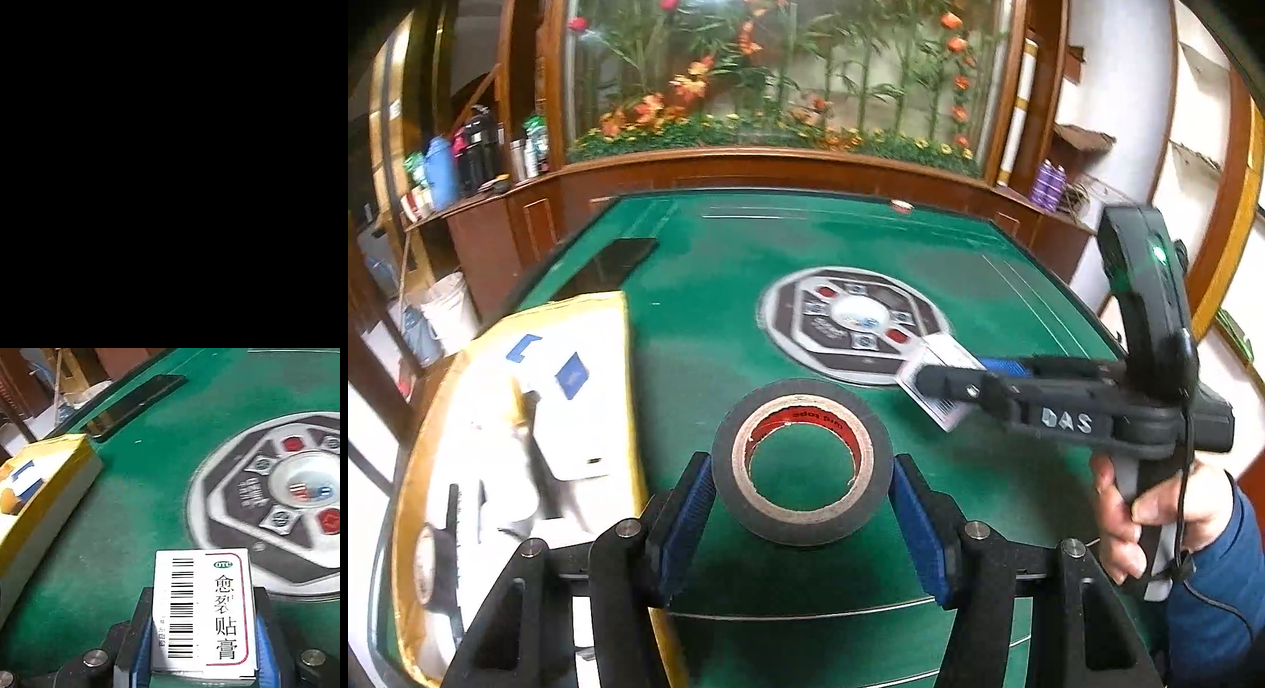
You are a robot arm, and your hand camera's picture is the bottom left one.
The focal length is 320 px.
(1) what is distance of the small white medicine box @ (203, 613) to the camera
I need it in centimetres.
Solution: From the lens, the small white medicine box @ (203, 613) is about 10.3 cm away.
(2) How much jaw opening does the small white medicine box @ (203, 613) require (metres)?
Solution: The width across the small white medicine box @ (203, 613) works out to 0.035 m.
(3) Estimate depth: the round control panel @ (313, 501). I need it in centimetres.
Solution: The distance from the camera to the round control panel @ (313, 501) is 21.4 cm.
